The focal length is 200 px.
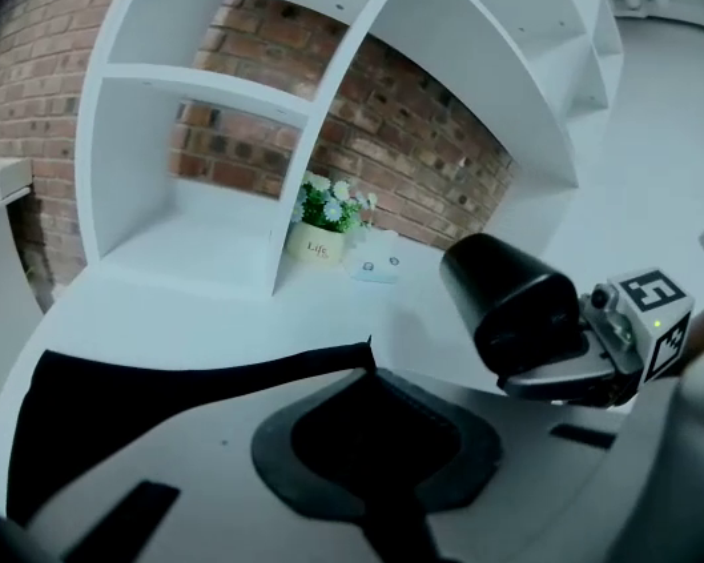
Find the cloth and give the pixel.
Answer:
(131, 379)

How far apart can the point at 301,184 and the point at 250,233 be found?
0.554ft

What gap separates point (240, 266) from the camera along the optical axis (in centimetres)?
32.1

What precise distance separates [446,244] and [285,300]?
0.692 m

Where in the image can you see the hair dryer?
[511, 302]

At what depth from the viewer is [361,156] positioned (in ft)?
1.574

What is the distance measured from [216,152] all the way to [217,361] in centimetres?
47.0

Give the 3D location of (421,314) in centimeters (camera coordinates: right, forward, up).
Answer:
(15.2, 42.4, -7.5)

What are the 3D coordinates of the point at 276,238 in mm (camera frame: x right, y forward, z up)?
(-98, 249, 54)

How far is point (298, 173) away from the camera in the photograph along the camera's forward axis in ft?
0.681

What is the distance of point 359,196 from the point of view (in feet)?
1.168

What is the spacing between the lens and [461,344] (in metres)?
0.392

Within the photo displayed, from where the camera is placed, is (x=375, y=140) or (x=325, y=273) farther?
(x=375, y=140)

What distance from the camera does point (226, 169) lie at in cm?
41.4

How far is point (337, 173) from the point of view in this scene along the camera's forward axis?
49.6 centimetres

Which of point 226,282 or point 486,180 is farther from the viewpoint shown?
point 486,180

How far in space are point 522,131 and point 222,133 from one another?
2.436 feet

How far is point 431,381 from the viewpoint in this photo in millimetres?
91

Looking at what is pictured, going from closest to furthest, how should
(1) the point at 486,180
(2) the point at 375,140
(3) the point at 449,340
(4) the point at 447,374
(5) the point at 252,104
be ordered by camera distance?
(5) the point at 252,104
(4) the point at 447,374
(3) the point at 449,340
(2) the point at 375,140
(1) the point at 486,180
